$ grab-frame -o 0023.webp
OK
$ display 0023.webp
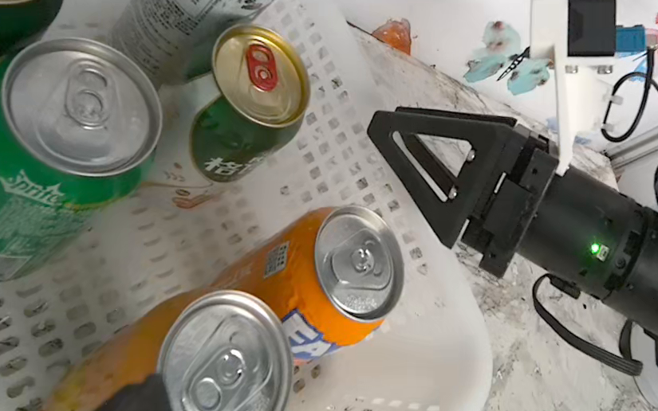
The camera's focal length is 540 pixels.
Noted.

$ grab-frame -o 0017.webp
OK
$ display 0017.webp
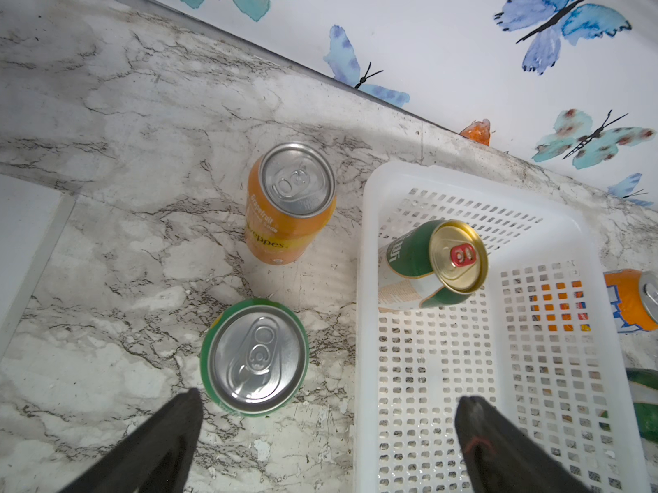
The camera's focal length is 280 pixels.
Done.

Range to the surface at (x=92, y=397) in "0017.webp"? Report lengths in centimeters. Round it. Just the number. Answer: 21
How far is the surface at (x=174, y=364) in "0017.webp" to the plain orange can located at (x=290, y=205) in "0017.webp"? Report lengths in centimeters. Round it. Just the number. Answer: 17
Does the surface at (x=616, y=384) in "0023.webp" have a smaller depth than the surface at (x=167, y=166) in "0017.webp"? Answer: nope
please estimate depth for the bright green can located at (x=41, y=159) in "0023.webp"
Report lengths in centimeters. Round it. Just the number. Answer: 20
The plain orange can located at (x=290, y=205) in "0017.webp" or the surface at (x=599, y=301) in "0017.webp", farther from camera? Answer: surface at (x=599, y=301) in "0017.webp"
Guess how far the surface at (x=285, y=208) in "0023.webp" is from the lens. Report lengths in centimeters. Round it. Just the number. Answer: 39
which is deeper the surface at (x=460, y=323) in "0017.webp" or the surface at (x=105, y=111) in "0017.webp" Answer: surface at (x=460, y=323) in "0017.webp"
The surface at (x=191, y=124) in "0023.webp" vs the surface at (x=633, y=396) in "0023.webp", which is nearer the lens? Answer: surface at (x=191, y=124) in "0023.webp"
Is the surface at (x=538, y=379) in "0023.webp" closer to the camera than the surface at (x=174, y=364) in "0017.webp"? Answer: nope
